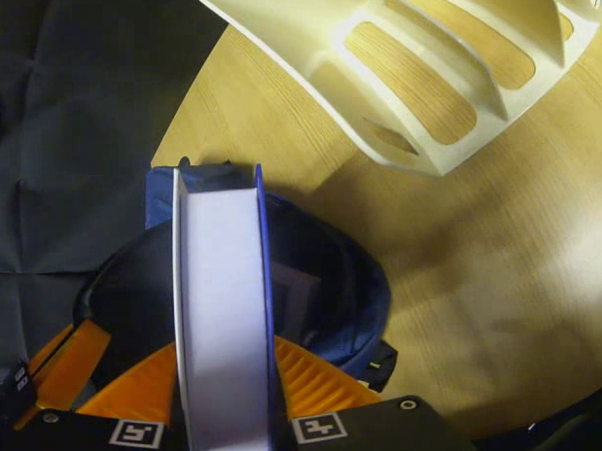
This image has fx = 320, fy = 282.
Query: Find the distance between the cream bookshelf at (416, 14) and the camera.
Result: It's 23.2 centimeters away.
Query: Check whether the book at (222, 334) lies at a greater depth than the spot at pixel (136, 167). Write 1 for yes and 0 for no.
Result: 0
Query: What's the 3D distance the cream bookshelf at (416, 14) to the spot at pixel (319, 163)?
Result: Somewhere around 23.1 centimeters.
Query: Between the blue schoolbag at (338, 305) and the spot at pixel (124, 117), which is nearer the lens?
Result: The blue schoolbag at (338, 305) is the nearer one.
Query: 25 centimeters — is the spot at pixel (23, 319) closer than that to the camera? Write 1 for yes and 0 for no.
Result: 0
